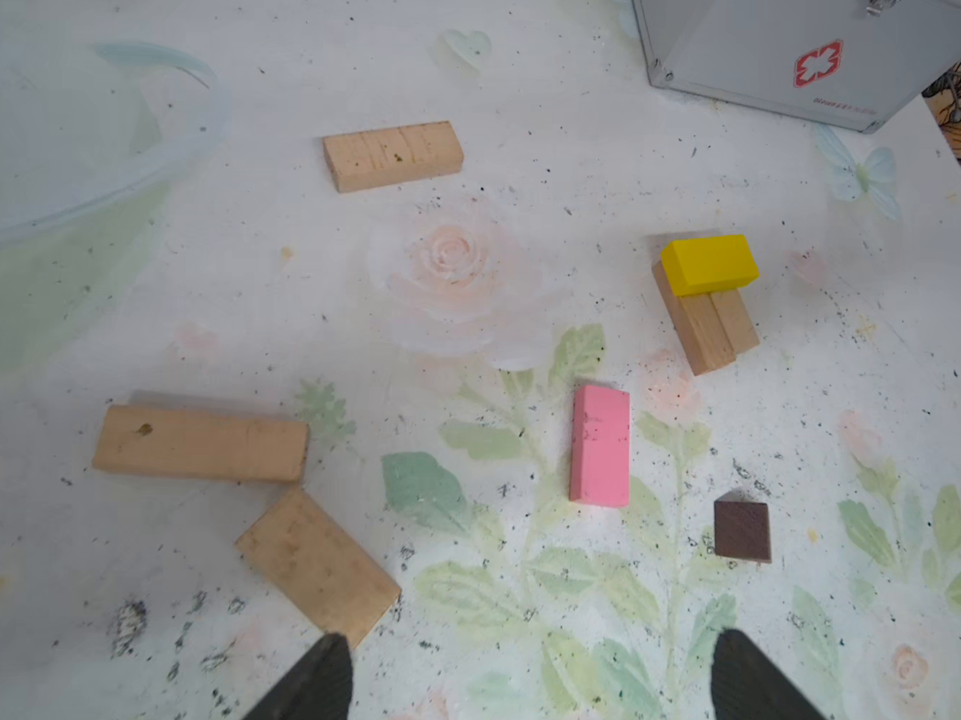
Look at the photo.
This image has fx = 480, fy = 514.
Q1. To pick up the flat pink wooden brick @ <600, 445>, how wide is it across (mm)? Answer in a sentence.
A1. The flat pink wooden brick @ <600, 445> has a width of 32 millimetres.

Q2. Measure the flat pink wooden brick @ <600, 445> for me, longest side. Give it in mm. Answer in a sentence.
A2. Measured end to end, the flat pink wooden brick @ <600, 445> is approximately 63 millimetres.

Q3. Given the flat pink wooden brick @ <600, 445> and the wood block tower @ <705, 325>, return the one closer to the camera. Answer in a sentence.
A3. Of the flat pink wooden brick @ <600, 445> and the wood block tower @ <705, 325>, the lower depth value goes to the flat pink wooden brick.

